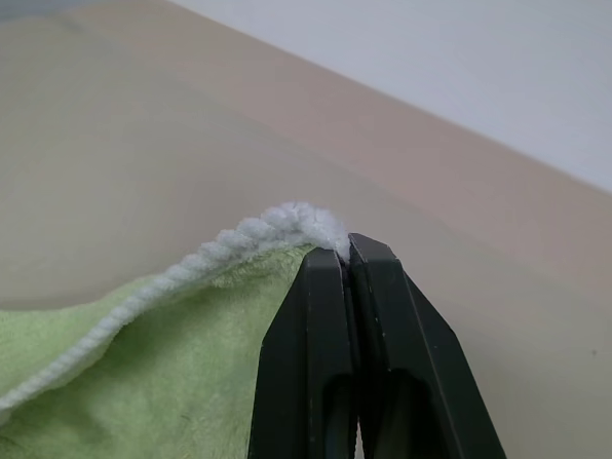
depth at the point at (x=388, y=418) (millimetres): 63
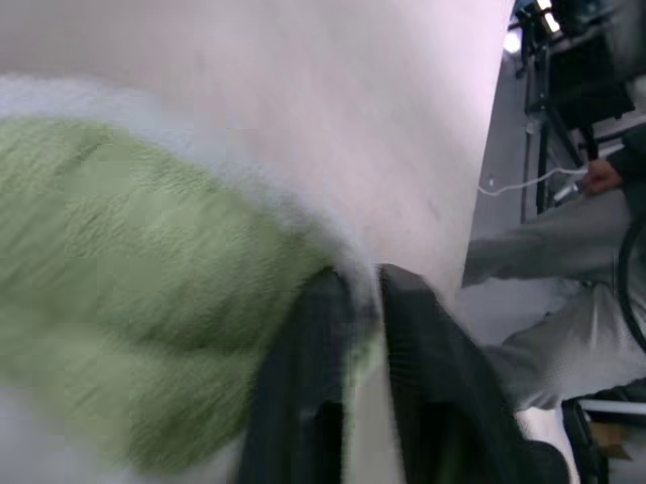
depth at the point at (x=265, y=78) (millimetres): 139
